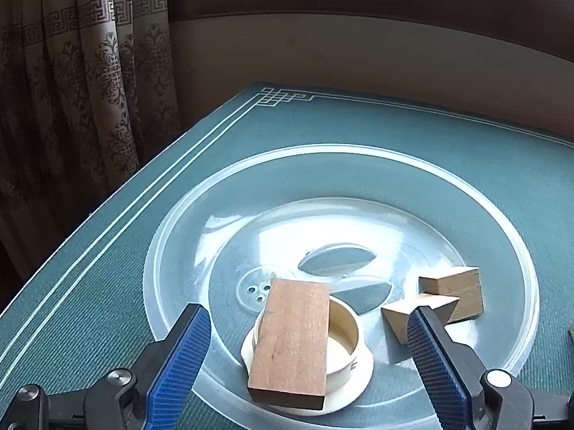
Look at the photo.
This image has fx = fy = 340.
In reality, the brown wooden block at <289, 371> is 0.03 metres wide.
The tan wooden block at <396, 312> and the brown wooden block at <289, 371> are 0.08 metres apart.
